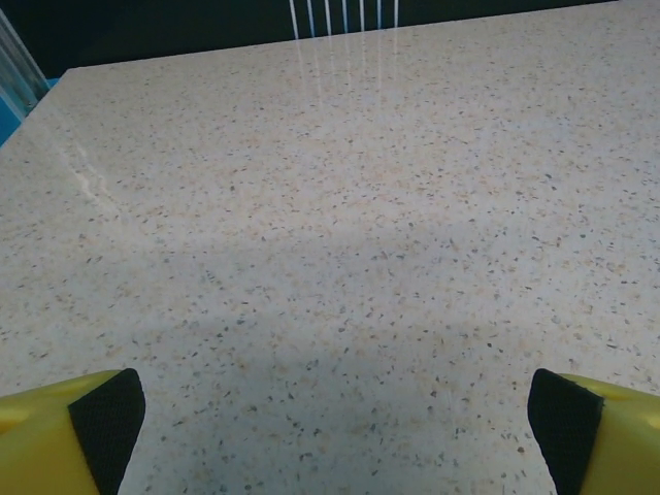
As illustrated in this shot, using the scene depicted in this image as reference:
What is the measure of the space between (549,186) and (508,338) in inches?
4.63

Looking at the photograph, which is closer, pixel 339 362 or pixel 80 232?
pixel 339 362

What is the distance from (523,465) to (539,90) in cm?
29.1

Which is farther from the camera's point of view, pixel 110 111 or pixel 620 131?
pixel 110 111

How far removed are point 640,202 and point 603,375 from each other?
12.3 centimetres

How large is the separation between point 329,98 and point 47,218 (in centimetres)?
23.8

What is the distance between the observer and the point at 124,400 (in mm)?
91

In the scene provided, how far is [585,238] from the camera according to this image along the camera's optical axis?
0.729 feet

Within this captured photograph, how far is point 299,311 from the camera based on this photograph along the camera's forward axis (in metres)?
0.210

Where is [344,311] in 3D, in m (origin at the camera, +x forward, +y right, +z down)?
(0.207, 0.008, 0.033)

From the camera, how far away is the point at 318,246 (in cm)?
23.8

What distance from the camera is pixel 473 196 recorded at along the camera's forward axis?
25.3 cm

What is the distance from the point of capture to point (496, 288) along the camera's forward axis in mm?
208

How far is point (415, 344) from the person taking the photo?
0.191 m

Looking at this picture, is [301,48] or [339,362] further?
[301,48]

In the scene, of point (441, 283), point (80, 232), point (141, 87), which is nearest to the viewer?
point (441, 283)

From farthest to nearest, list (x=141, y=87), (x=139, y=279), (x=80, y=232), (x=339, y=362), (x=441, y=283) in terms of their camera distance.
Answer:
(x=141, y=87) > (x=80, y=232) > (x=139, y=279) > (x=441, y=283) > (x=339, y=362)

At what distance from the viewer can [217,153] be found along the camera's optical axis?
31.3 cm

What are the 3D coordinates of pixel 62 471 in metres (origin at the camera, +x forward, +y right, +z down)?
(0.071, -0.048, 0.040)

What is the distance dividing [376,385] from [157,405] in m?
0.102

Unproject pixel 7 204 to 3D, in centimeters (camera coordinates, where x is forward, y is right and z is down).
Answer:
(29.8, -24.2, -3.2)

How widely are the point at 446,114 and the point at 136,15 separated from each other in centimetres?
35.0

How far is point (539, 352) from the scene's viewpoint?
18.2 cm
